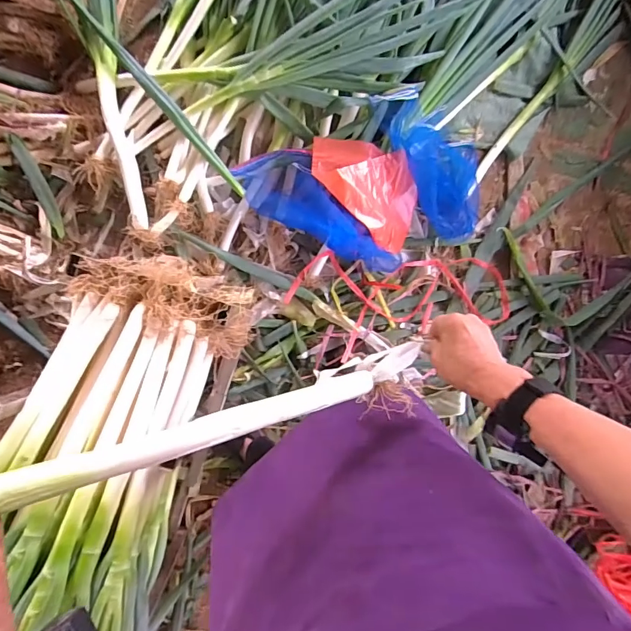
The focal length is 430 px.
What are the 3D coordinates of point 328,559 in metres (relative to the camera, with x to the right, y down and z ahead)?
(0.012, 0.214, 0.377)

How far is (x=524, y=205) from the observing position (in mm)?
1147

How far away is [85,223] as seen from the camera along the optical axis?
1064mm

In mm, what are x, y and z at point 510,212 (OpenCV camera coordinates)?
(517, -274, 1144)

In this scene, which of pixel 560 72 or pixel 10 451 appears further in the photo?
pixel 560 72

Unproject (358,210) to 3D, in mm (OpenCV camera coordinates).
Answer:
(94, -231, 949)

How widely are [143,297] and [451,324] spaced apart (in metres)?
0.512

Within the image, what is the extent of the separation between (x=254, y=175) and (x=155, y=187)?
236mm

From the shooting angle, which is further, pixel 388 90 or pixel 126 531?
pixel 388 90

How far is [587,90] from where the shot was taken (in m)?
1.138

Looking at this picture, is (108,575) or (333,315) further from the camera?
(333,315)

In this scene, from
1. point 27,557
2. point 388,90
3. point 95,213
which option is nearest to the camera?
point 27,557

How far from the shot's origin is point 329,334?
1.065 metres

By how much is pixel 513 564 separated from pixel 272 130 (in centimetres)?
99.8

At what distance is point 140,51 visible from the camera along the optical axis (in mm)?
1042

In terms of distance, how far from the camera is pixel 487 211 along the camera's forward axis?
1.139 m

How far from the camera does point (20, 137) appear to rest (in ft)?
3.172

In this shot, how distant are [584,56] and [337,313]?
949 mm

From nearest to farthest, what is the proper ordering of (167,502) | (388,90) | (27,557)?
(27,557), (167,502), (388,90)

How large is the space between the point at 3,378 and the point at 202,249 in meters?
0.598

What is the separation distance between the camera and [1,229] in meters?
1.040

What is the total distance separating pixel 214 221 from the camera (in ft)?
3.404

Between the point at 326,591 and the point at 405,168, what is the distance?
903 mm
